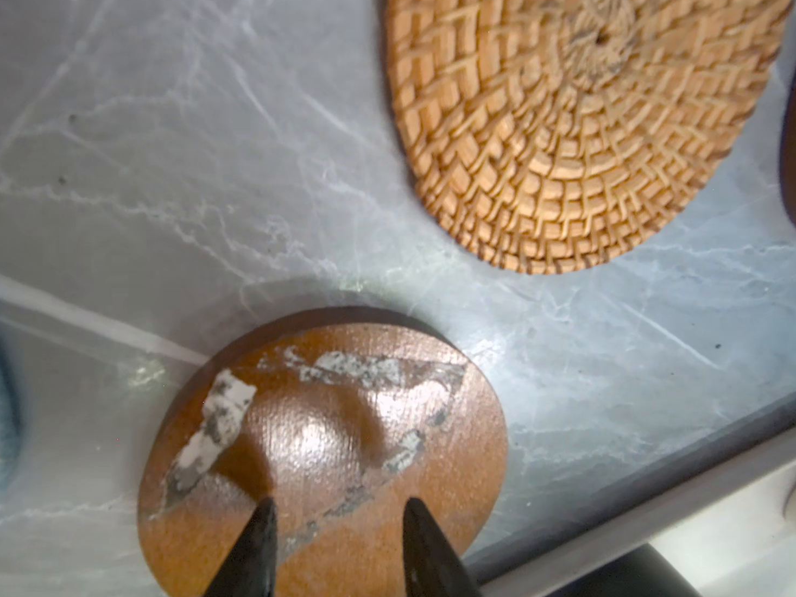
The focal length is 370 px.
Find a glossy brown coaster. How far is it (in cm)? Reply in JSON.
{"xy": [367, 412], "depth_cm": 9.9}
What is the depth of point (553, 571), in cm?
14.8
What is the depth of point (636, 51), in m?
0.088
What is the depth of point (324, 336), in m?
0.088
